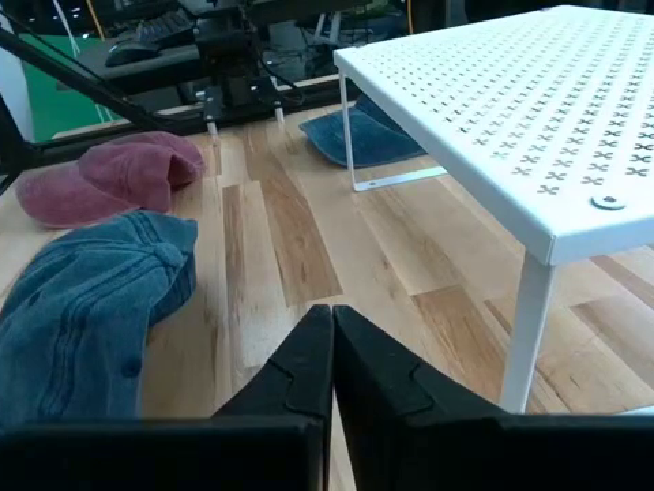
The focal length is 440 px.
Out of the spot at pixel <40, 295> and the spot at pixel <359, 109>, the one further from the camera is the spot at pixel <359, 109>.
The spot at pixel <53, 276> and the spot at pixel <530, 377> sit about 22.6 centimeters from each other.
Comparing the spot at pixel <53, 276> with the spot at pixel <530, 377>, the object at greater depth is the spot at pixel <53, 276>.
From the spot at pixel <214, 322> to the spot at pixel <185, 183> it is 24.7 centimeters.
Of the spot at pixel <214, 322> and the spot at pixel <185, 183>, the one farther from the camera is the spot at pixel <185, 183>.
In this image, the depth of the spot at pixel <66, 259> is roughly 22.2 centimeters.
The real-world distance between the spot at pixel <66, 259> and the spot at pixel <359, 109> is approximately 41.2 centimeters.
